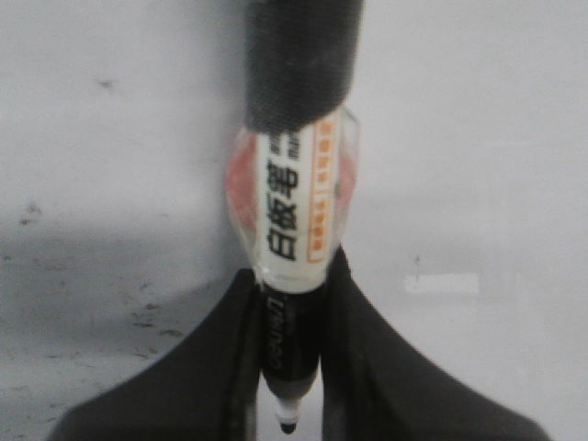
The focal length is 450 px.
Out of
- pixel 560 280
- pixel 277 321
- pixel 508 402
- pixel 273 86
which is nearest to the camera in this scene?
pixel 273 86

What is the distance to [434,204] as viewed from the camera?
11.6 cm

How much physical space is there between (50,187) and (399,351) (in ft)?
0.29

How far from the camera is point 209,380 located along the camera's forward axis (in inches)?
2.74

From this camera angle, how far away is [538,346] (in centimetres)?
14.4

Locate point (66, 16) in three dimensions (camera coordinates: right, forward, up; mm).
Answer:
(-45, 90, 37)

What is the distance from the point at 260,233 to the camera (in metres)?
0.10

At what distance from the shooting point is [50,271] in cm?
12.1

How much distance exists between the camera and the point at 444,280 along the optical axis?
128 millimetres

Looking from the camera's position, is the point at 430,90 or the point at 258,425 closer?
the point at 430,90

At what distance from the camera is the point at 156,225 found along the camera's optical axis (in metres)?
0.12

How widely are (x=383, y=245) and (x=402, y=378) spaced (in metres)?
0.05

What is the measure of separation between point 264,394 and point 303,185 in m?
0.07

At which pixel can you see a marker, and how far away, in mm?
[292,211], 93 mm

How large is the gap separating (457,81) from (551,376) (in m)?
0.11

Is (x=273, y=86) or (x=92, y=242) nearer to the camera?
(x=273, y=86)

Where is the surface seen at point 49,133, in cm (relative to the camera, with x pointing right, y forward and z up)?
(-5.5, 10.2, 1.5)

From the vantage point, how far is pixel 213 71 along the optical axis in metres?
0.10
